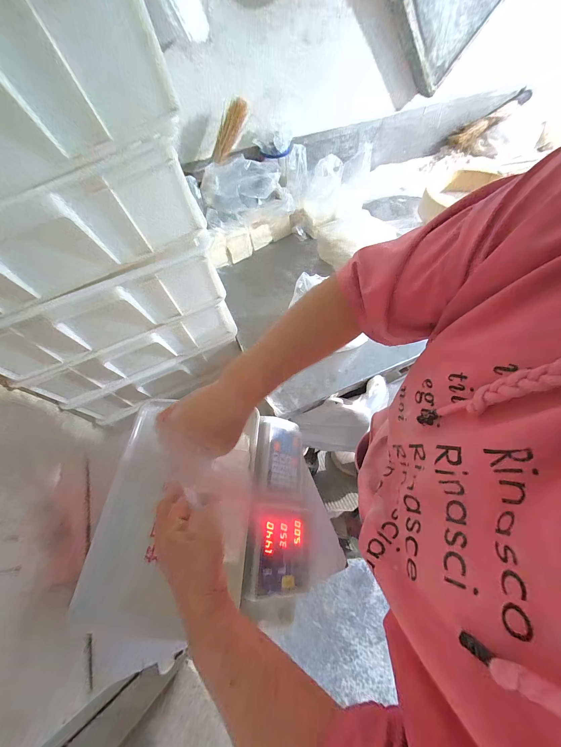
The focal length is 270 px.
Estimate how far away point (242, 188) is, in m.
0.72
